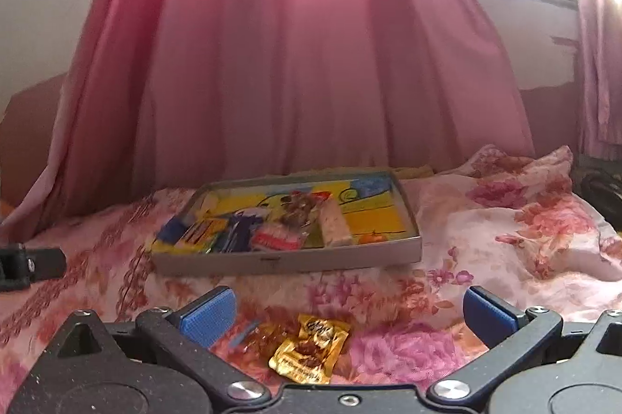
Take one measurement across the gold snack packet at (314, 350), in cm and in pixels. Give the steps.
Real size ≈ 5.7 cm
Edge pixels: (286, 339), (337, 359)
Apparent size = √((337 − 286)² + (359 − 339)²) = 55 px
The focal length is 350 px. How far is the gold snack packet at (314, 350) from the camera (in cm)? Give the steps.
Distance = focal length × real size / apparent size = 350 × 5.7 / 55 = 36.3 cm
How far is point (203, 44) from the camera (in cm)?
66.1
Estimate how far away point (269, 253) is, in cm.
40.5
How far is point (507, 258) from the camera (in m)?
0.422
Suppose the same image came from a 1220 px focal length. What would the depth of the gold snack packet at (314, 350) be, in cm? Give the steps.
Distance = focal length × real size / apparent size = 1220 × 5.7 / 55 = 126.4 cm
